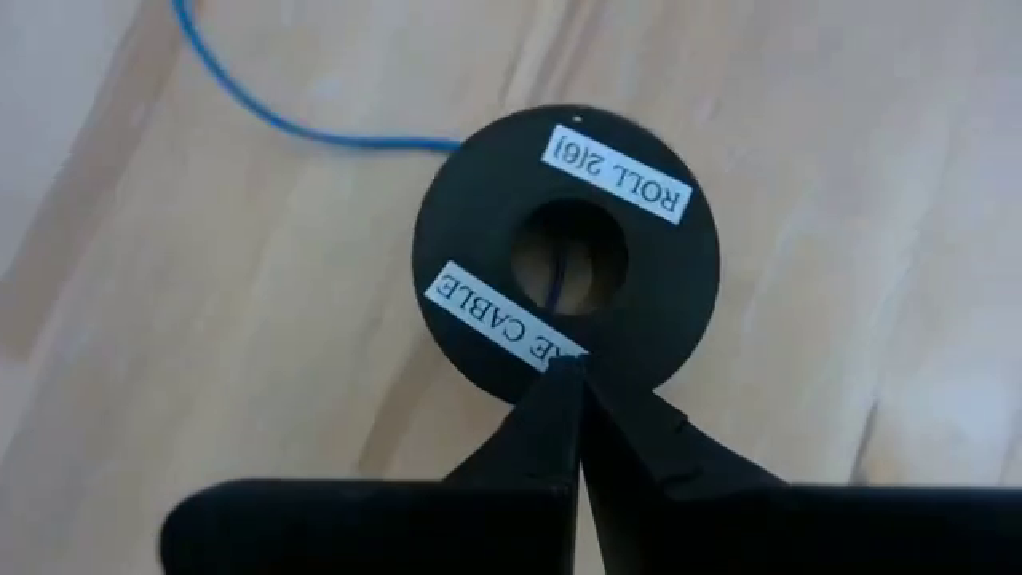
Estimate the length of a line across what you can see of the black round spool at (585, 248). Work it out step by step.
True size ≈ 6.7 cm
Edges: (412, 265), (716, 236)
Size in the image = √((716 − 412)² + (265 − 236)²) = 305 px
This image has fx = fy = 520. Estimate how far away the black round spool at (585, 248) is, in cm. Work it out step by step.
Depth = focal length × true size ÷ size in the image = 520 × 6.7 ÷ 305 = 11.4 cm
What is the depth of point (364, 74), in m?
0.150
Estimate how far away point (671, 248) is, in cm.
11.3
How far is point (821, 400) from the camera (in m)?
0.156
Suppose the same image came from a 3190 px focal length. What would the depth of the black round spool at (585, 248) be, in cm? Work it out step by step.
Depth = focal length × true size ÷ size in the image = 3190 × 6.7 ÷ 305 = 70.1 cm
